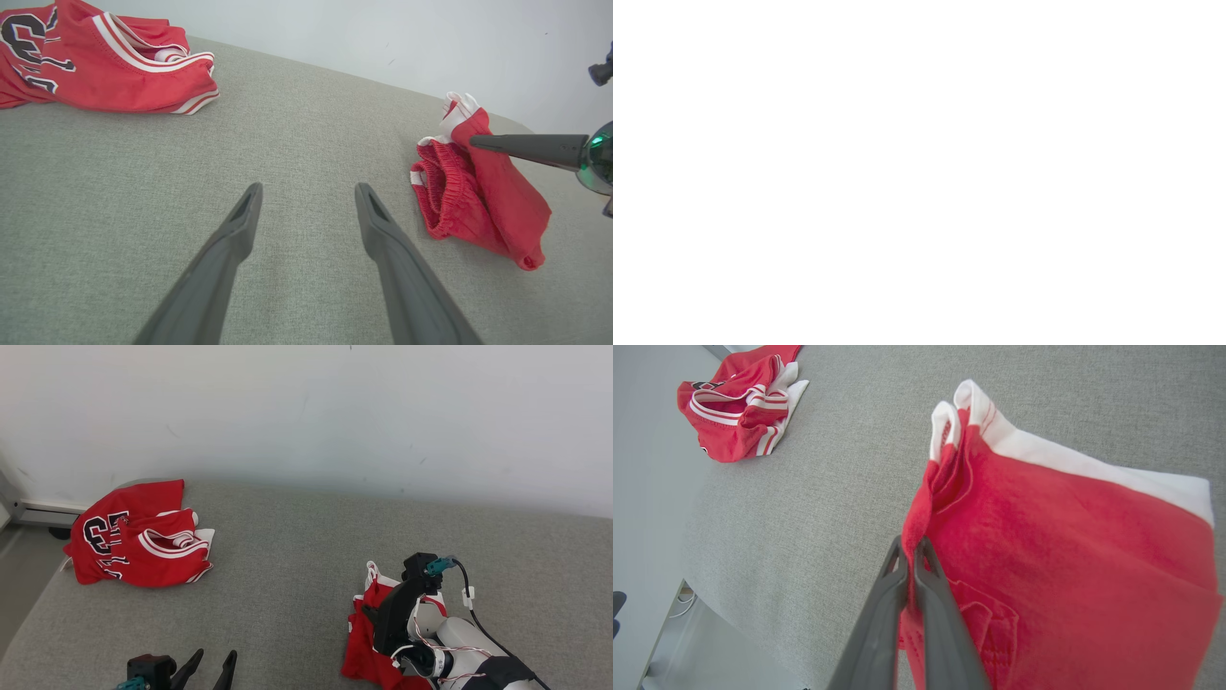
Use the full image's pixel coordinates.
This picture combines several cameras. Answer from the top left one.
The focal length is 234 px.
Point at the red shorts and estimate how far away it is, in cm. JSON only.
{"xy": [479, 201], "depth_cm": 21.4}
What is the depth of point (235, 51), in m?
0.39
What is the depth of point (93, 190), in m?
0.18
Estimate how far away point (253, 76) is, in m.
0.34
